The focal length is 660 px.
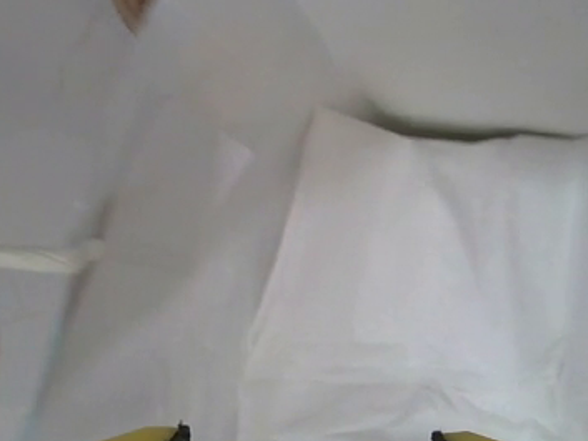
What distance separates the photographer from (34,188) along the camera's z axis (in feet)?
1.460

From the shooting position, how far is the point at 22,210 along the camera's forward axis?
445 millimetres

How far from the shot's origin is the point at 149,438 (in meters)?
0.084

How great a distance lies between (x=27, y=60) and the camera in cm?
46.7

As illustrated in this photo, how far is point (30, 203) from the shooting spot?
1.455ft

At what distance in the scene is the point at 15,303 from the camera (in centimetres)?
43.3
